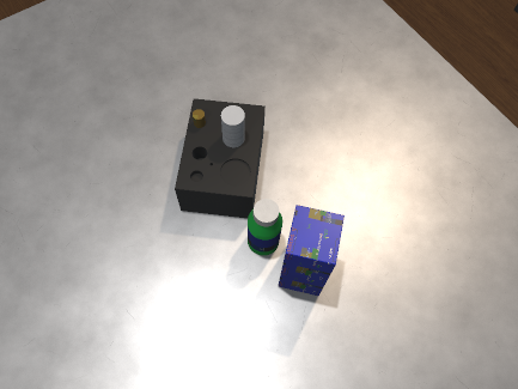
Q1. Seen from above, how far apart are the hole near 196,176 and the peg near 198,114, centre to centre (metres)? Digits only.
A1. 0.080

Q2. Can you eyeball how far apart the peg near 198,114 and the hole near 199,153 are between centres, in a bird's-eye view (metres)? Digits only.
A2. 0.047

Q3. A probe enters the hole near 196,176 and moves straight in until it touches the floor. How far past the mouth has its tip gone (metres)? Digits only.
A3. 0.008

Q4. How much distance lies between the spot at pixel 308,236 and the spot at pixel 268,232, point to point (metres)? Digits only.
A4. 0.073

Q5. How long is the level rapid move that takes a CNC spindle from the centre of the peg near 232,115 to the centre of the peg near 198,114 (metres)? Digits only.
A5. 0.051

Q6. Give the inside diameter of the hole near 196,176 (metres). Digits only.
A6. 0.016

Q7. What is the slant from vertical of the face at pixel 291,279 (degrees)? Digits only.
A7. 0

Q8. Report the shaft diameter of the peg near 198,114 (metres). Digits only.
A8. 0.016

